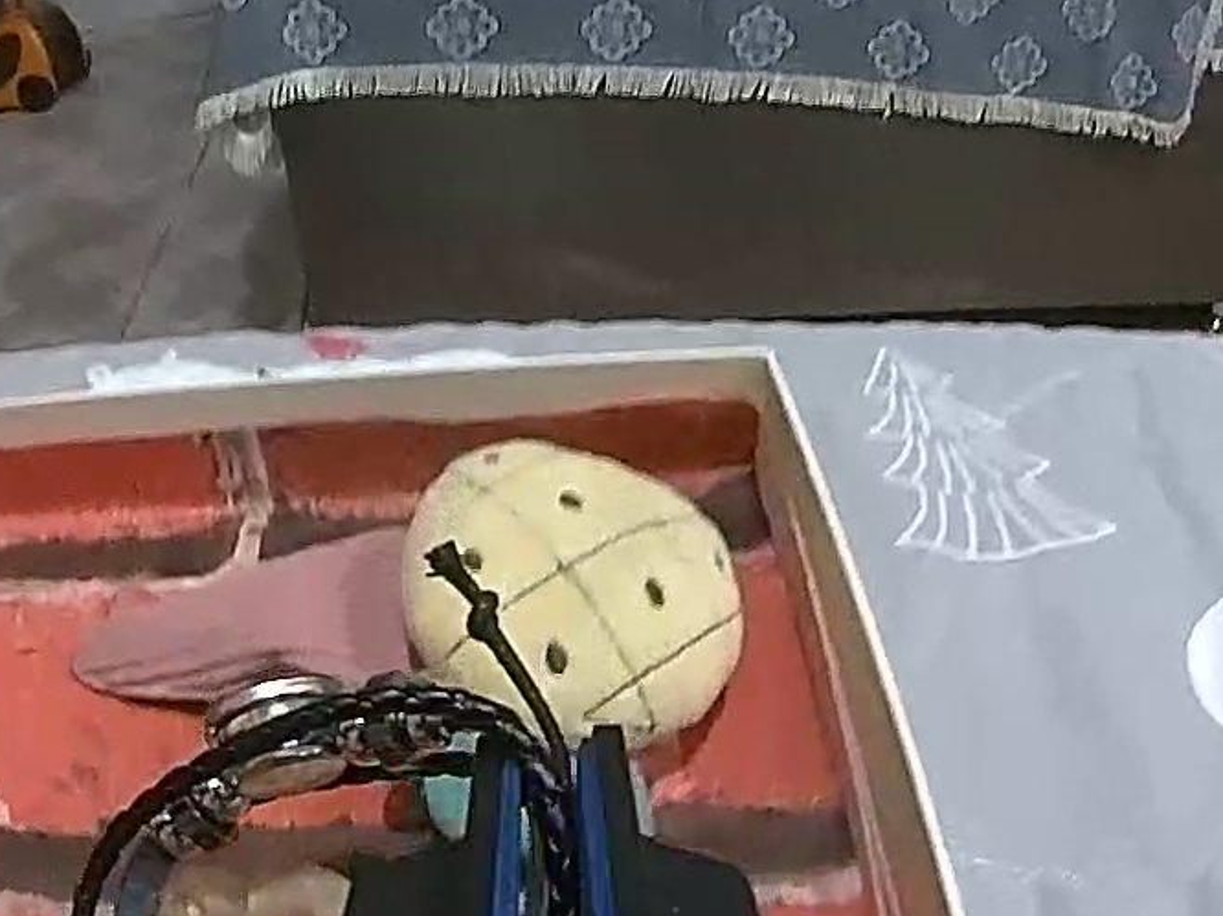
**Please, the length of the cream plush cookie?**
6.2 centimeters

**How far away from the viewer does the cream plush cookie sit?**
18.9 centimeters

